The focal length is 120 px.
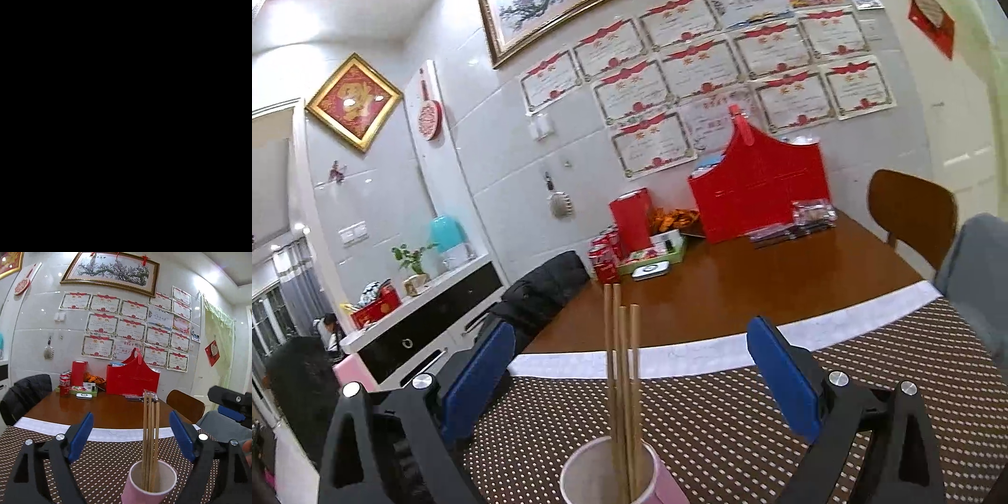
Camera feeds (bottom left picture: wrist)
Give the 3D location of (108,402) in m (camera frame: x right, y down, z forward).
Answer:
(-0.108, 0.150, 0.709)

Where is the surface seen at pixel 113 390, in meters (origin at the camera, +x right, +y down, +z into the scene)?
(-0.099, 0.090, 0.900)

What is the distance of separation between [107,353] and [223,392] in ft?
3.265

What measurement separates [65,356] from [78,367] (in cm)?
21.9

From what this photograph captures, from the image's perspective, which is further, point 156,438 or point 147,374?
point 147,374

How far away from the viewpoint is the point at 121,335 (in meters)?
1.021

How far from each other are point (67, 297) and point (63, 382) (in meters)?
0.821

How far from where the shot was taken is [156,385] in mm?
962

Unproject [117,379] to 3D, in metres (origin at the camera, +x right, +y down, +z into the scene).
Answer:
(-0.063, 0.015, 0.888)

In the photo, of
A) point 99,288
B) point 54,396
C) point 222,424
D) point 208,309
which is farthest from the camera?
point 208,309

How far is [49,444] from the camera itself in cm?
6.4

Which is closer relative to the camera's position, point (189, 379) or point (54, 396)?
point (54, 396)

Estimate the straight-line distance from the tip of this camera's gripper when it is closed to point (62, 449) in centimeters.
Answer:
8.3

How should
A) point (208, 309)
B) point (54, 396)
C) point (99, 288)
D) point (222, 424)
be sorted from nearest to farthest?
point (222, 424) < point (54, 396) < point (99, 288) < point (208, 309)

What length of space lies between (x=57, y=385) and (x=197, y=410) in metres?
1.177

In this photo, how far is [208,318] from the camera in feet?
3.930

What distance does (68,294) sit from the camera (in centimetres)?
82.7

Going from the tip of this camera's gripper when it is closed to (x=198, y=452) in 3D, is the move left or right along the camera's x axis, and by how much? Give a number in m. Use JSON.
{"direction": "right", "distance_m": 0.046}

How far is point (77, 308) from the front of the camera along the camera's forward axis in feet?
2.895

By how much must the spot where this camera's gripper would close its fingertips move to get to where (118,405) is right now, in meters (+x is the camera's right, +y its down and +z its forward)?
(-0.052, 0.124, 0.559)

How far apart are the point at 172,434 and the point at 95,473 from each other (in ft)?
1.150

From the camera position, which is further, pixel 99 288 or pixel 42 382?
pixel 99 288

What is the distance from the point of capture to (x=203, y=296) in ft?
3.672

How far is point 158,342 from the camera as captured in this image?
110.6 cm

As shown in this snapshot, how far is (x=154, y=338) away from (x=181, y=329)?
36.5 cm

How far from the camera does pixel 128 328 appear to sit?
1022 millimetres

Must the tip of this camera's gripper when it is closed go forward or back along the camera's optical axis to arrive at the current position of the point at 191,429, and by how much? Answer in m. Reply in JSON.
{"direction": "back", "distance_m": 0.048}
